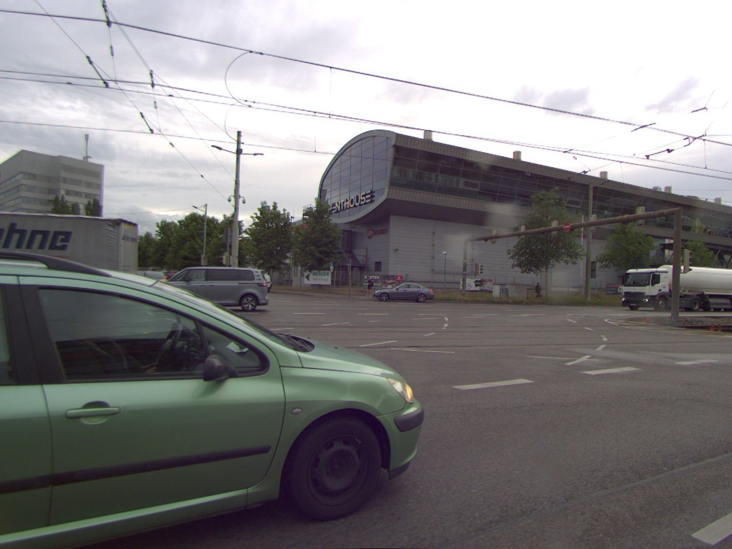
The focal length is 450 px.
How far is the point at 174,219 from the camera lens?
71.5 meters

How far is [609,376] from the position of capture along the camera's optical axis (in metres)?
7.53

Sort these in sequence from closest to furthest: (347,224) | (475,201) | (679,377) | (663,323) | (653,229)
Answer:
(679,377)
(663,323)
(475,201)
(347,224)
(653,229)

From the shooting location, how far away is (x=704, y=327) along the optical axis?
18740 mm

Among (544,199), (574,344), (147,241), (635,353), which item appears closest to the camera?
(635,353)

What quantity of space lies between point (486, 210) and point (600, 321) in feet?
118

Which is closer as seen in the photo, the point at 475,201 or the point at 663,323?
the point at 663,323

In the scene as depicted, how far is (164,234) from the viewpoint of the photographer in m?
68.1

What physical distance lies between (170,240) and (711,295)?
66.8 meters

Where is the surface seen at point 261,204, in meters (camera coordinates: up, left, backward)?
(7.75, 11.89, -52.07)

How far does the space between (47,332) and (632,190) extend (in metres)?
75.6

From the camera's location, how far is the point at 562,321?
61.9 ft

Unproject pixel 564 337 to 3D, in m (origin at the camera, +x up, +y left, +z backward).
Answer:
(-1.86, -6.11, -13.66)

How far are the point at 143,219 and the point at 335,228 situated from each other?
933 inches

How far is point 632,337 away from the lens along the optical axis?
14.2 meters

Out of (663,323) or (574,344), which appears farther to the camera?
(663,323)

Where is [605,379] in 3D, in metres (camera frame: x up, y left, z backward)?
(-1.63, -3.91, -7.22)

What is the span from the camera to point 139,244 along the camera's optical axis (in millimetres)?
23053

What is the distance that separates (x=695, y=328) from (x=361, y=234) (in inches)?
1703

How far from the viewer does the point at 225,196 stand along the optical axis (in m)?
29.6

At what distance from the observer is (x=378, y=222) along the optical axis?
54.4m

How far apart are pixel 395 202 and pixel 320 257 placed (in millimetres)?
10789

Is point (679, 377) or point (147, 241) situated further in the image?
point (147, 241)
